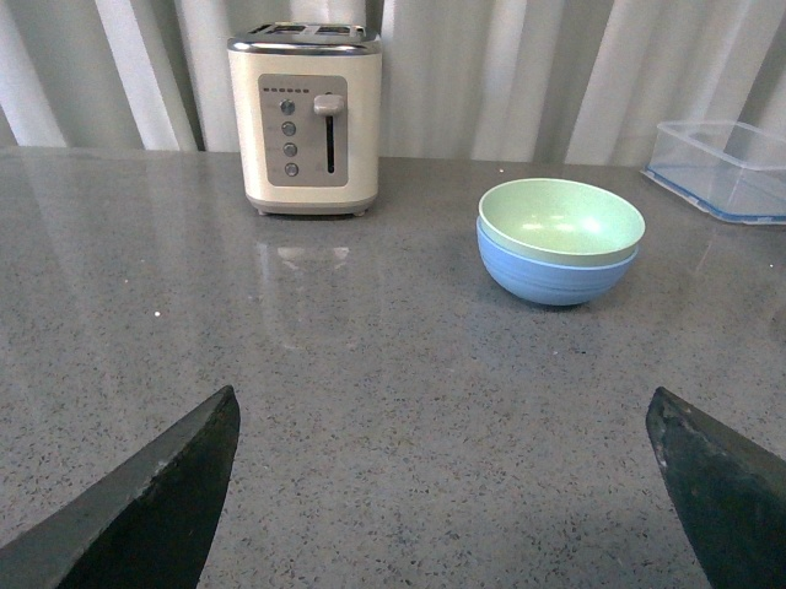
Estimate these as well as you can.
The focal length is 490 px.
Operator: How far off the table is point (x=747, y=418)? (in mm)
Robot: About 0 mm.
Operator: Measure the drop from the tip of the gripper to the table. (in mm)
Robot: About 156 mm.
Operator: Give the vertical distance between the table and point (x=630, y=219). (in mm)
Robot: About 70 mm.
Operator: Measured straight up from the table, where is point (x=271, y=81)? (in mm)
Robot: About 149 mm.
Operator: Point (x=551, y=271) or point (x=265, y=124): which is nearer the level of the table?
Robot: Point (x=551, y=271).
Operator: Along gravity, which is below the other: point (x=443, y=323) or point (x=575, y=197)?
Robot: Point (x=443, y=323).
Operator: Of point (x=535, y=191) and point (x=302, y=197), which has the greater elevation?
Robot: Point (x=535, y=191).
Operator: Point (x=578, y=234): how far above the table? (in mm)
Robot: About 35 mm.
